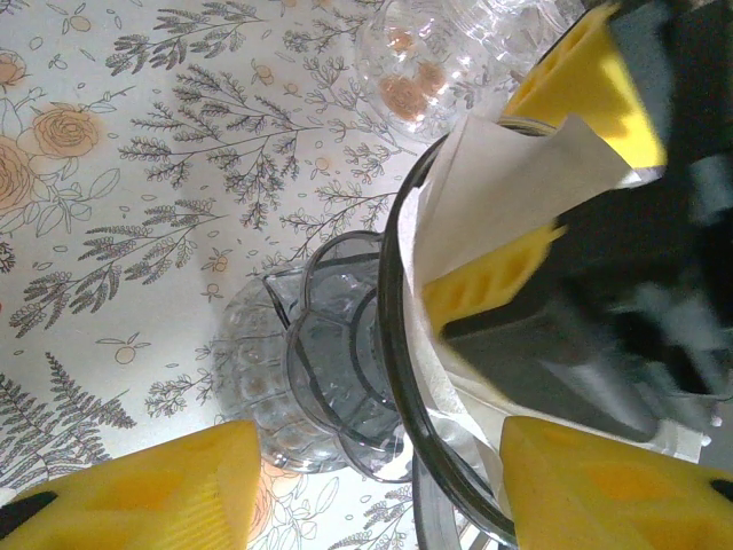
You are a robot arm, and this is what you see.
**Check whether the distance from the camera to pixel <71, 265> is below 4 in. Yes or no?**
No.

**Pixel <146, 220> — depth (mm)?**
Pixel <146, 220> sits 230 mm from the camera.

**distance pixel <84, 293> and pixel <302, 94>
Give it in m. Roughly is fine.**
From pixel <84, 293> to pixel <302, 94> it is 0.18 m.

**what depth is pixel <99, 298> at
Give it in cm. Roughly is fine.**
Relative to the camera, pixel <99, 298> sits at a depth of 21 cm.

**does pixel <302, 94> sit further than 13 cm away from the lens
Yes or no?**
Yes.

